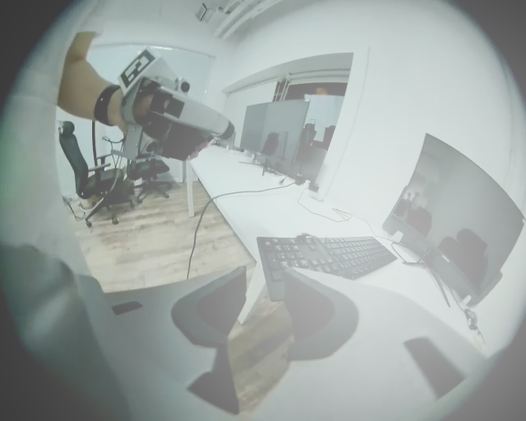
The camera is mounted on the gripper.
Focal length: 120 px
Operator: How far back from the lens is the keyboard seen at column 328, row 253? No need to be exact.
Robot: About 25 centimetres.
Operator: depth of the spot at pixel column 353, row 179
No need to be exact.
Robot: About 63 centimetres from the camera.
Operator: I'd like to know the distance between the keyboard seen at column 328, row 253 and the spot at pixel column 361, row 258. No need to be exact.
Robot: ~11 centimetres
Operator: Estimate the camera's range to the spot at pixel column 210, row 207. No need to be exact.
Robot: Roughly 161 centimetres.
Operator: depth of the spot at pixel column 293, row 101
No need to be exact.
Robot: 54 centimetres or so.
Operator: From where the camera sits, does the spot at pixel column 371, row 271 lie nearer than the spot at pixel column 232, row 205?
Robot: yes
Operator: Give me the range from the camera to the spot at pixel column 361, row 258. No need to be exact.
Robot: It's roughly 25 centimetres from the lens.
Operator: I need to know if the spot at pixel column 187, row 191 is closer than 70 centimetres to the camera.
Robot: no
